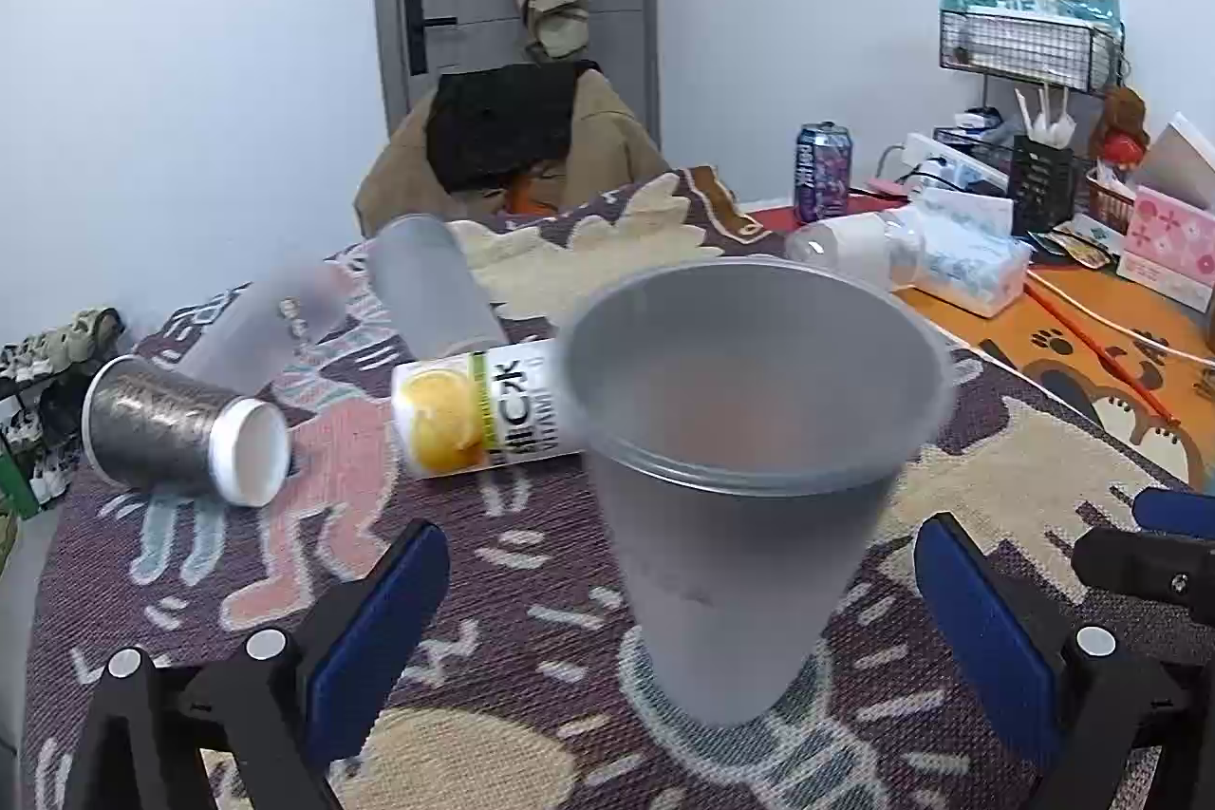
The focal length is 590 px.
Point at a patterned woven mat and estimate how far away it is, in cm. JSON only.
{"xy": [529, 709], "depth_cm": 18.9}
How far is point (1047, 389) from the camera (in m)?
0.369
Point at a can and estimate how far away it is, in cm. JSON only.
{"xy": [823, 173], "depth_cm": 60.0}
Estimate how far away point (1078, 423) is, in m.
0.308
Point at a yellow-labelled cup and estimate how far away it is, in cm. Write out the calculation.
Position in the image: (481, 420)
Endpoints: (469, 353), (491, 467)
Size in pixels = √((491 - 469)² + (467 - 353)²) = 116 px
Physical size ≈ 5.8 cm
Depth = focal length · physical size / size in pixels = 590 · 5.8 / 116 = 29.5 cm
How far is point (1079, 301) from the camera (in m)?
0.492
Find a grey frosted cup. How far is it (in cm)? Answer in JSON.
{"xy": [747, 453], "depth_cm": 17.3}
